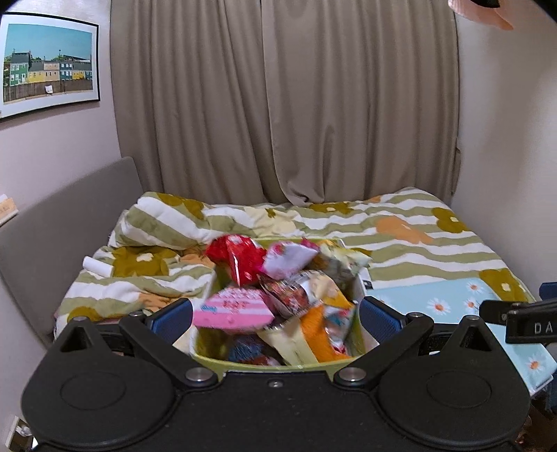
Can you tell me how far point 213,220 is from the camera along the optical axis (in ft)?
3.536

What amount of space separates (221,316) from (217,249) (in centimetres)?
13.4

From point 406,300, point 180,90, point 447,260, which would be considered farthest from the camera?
point 180,90

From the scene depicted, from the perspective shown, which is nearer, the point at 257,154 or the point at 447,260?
the point at 447,260

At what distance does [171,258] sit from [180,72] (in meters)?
1.076

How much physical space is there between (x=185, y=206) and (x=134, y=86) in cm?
95.3

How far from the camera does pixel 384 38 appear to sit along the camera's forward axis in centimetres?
105.5

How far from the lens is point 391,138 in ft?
4.581

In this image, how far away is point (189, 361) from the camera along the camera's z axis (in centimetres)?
6.8

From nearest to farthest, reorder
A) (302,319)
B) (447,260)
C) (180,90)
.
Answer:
(302,319) < (447,260) < (180,90)

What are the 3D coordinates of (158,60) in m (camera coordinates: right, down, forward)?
(-0.694, -1.071, 1.144)

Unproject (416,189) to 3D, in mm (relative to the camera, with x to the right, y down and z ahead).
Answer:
(917, -337, 1493)

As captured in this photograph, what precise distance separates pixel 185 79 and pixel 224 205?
0.840 metres

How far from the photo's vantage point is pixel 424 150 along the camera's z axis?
56.04 inches

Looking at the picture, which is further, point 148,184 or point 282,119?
point 148,184

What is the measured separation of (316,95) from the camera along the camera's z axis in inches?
49.65

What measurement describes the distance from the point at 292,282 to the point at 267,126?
3.944ft

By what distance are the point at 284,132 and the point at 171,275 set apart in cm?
94.3

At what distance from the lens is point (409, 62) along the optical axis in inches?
43.86

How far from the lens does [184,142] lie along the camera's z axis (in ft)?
4.745

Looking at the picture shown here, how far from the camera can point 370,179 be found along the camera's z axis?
1.568m

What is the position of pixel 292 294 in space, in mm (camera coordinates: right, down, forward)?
(22, 72, 344)

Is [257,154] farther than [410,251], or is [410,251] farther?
[257,154]
